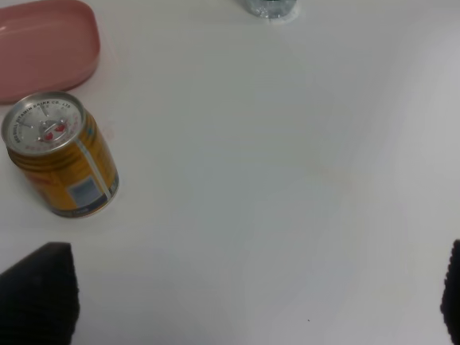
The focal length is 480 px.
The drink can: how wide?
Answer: 6.1 centimetres
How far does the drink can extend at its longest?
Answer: 10.3 centimetres
